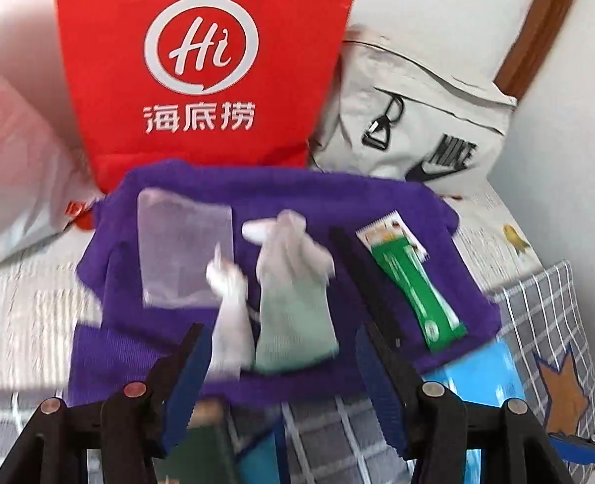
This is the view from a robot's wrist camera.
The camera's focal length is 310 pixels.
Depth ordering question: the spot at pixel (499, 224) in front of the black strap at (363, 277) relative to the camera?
No
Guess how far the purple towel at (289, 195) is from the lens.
Looks like 31.2 centimetres.
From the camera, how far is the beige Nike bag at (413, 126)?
About 30.7 centimetres.
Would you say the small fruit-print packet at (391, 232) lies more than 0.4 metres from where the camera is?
No
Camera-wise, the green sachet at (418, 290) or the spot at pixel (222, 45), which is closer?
The spot at pixel (222, 45) is nearer the lens.
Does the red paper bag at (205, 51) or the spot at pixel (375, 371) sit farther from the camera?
The farther one is the red paper bag at (205, 51).
